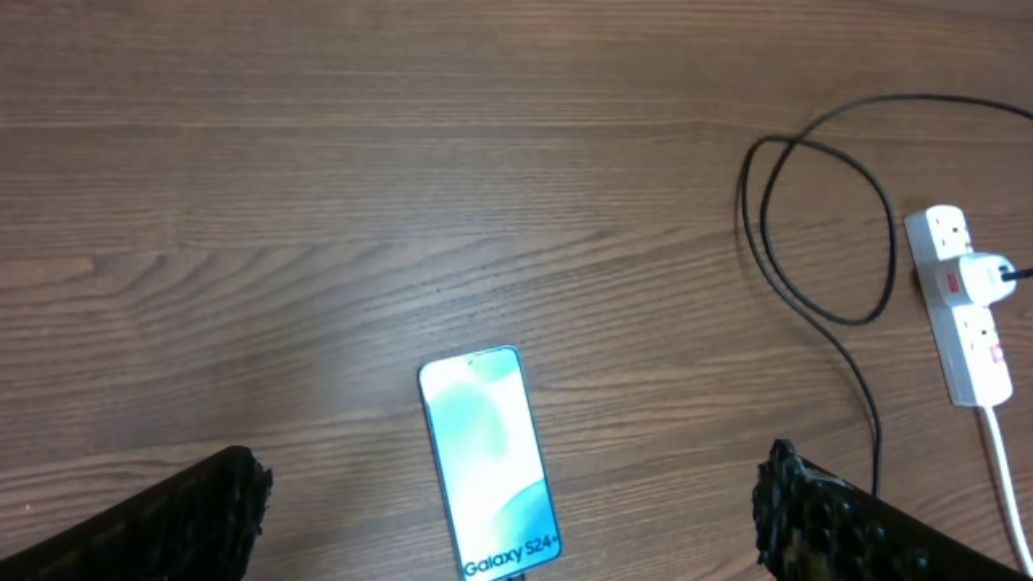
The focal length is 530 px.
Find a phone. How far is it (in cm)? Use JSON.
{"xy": [472, 384], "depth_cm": 38.0}
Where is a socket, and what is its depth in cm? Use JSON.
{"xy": [974, 362], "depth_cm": 52.0}
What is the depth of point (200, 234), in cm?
35.1
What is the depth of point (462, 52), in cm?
43.4
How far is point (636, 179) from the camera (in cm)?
46.4
